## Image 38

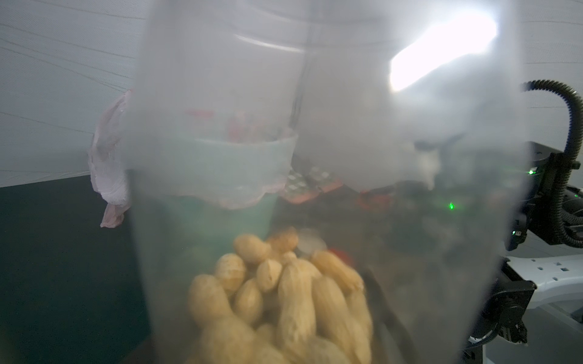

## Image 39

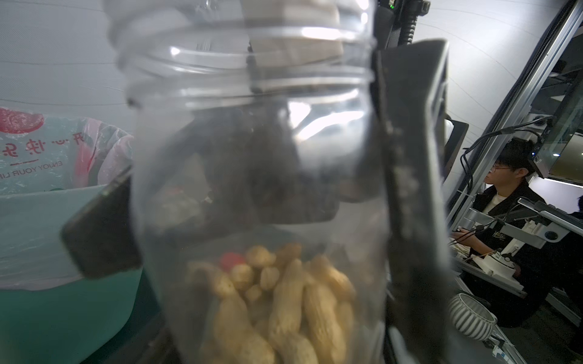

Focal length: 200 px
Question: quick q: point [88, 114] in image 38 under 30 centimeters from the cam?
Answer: no

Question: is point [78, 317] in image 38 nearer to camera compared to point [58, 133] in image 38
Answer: yes

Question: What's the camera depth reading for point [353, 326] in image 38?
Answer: Measured from the camera, point [353, 326] in image 38 is 6.7 centimeters away.

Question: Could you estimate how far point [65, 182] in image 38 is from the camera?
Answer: Point [65, 182] in image 38 sits 45.8 centimeters from the camera.

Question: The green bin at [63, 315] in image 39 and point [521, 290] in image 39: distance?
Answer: The distance from the green bin at [63, 315] in image 39 to point [521, 290] in image 39 is 149.7 centimeters.

